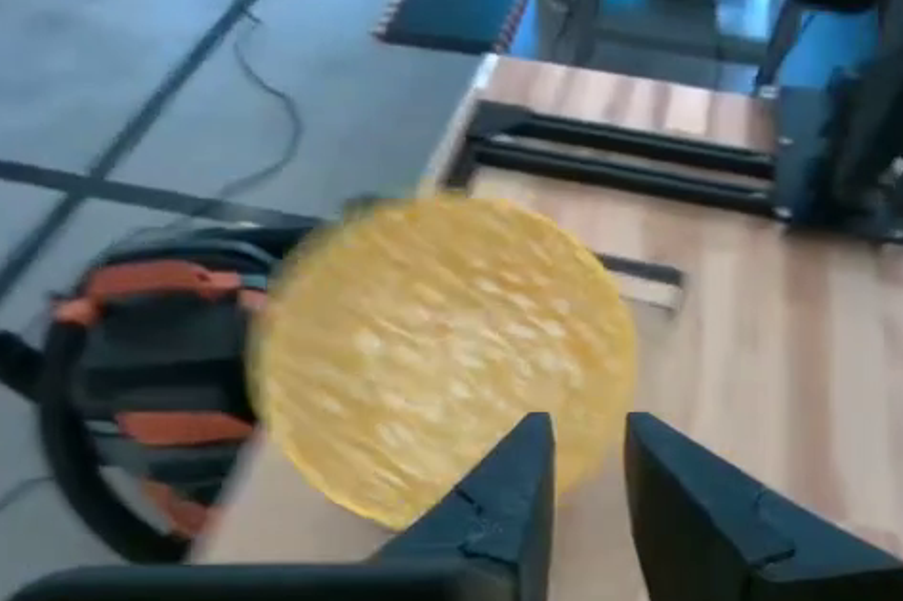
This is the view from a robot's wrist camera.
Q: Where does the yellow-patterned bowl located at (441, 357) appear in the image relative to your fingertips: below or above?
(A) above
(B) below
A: (A)
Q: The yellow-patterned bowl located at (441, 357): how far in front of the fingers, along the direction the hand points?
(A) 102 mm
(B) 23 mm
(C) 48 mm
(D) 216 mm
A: (A)
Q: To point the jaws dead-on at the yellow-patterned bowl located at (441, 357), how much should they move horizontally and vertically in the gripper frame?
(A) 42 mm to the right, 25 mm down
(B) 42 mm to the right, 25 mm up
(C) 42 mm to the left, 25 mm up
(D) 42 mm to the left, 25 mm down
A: (D)
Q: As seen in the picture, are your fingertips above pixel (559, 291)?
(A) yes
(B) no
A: (B)
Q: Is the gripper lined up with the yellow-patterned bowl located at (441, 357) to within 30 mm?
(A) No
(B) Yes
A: (A)
